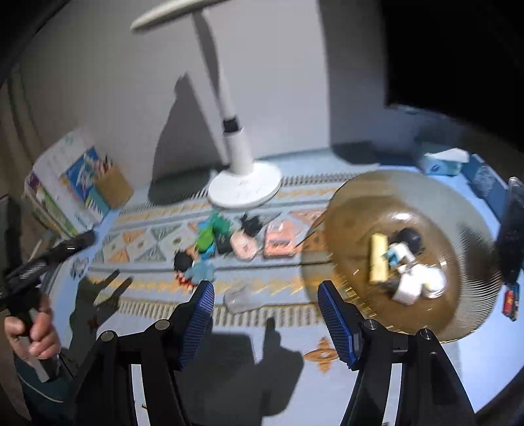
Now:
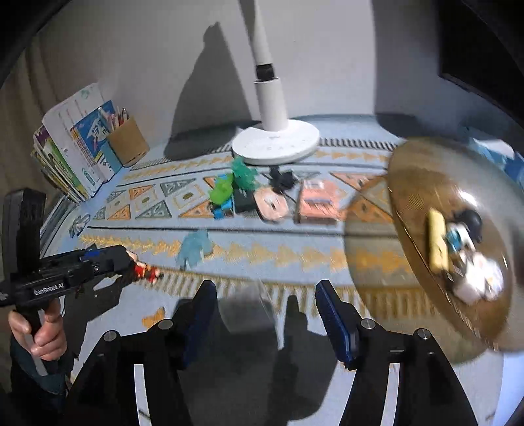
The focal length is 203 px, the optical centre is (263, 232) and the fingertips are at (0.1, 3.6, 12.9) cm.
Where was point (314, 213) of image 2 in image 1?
[276, 251]
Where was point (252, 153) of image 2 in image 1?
[225, 200]
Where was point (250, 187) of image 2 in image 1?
[227, 233]
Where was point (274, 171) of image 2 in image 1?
[244, 218]
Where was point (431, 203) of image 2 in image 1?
[373, 227]
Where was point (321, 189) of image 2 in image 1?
[281, 231]
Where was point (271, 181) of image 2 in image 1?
[243, 227]
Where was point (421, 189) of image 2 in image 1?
[364, 216]
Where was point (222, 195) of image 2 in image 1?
[206, 242]
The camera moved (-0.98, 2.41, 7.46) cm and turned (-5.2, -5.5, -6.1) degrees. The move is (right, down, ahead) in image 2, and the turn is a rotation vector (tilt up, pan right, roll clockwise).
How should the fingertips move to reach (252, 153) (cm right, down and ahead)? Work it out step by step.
In image 1: (225, 200)
Lens distortion: too large to triangulate
Depth ≈ 30.4 cm
Right of the camera ≈ -1.7 cm
Down from the camera ≈ -12.5 cm
From the fingertips = (right, down, depth) - fingertips = (-1.7, -12.5, 30.4) - (0.1, 3.6, 12.9) = (-1.8, -16.1, 17.5) cm
Between the fingers? no
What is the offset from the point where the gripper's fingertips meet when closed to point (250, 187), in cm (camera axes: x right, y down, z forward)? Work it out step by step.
In image 1: (227, 233)
Lens distortion: small
With the camera's turn undone = (227, 233) rotated by (5.2, 5.5, 6.1) degrees = (248, 212)
Parallax in y = 212 - 187 = 25 px
Pixels from centre = 212 - 232 = -20 px
Depth = (focal length * move down - pixels from centre * move ahead) / parallax = (203 * 2.41 - (-20) * 7.46) / 25 = (489.23 - (-149.2)) / 25 = 638.43 / 25 = 25.5 cm
Right of the camera ≈ -1.7 cm
Down from the camera ≈ -5.8 cm
From the fingertips = (right, down, depth) - fingertips = (-1.7, -5.8, 25.5) - (0.1, 3.6, 12.9) = (-1.8, -9.4, 12.6) cm
Between the fingers? no
